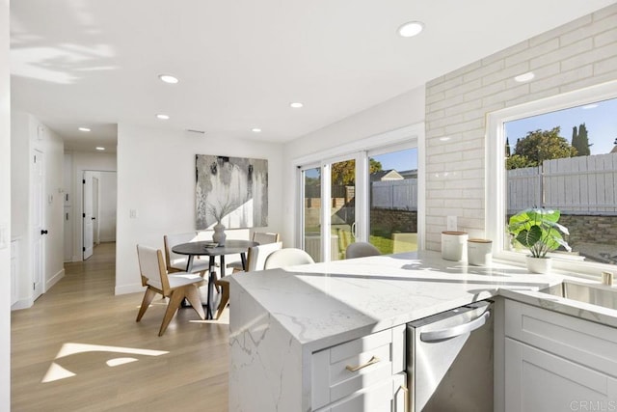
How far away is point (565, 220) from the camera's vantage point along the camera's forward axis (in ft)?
6.00

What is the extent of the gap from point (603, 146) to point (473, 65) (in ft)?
3.30

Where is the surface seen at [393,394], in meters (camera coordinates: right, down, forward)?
(0.30, 0.67, 1.04)

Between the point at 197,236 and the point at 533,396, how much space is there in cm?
416

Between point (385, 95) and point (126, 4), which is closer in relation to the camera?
point (126, 4)

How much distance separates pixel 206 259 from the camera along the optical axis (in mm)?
4230

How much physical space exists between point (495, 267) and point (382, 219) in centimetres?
147

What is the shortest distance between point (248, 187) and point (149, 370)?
3.16 metres

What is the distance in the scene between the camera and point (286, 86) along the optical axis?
270cm

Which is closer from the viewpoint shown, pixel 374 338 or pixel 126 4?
pixel 374 338

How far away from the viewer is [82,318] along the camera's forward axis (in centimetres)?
321

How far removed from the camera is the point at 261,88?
2.75 metres

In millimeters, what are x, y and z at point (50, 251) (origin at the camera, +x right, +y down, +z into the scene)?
(-3913, 687, 4438)

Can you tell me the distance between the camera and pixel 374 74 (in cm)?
244

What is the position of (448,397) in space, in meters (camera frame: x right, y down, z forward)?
(0.57, 0.78, 1.20)

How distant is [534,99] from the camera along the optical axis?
1.87 m

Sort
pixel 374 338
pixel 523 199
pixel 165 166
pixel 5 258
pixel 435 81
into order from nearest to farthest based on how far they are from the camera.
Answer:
pixel 374 338
pixel 5 258
pixel 523 199
pixel 435 81
pixel 165 166

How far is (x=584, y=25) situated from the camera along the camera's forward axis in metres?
1.66

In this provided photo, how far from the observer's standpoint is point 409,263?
1.92m

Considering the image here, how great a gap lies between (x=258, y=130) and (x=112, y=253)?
5.53 m

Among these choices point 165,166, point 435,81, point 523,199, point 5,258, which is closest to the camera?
point 5,258

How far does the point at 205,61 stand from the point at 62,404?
252 cm

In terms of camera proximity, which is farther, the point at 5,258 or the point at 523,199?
the point at 523,199
